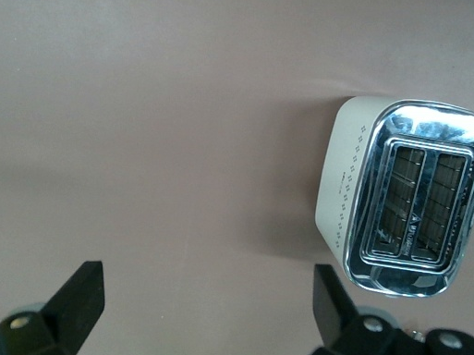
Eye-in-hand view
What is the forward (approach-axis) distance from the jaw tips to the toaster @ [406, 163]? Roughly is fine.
I'd say 29 cm.

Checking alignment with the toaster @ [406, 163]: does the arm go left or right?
Right!

